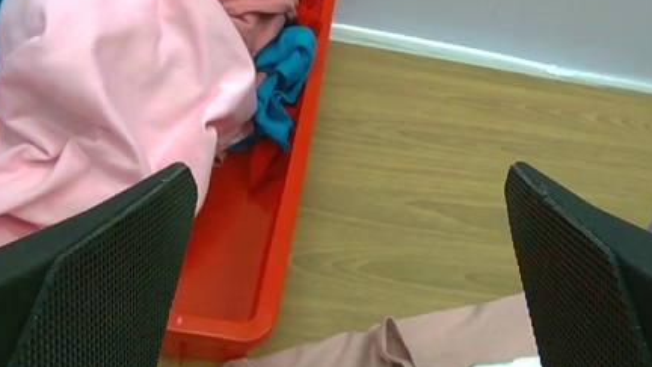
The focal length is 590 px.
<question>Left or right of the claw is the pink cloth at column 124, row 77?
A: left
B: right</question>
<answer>A</answer>
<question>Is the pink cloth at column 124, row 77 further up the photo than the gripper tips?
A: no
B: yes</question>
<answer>B</answer>
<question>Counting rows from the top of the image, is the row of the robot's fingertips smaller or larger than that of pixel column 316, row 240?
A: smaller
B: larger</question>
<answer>A</answer>
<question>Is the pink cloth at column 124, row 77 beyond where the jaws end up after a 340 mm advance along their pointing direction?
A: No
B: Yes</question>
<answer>A</answer>
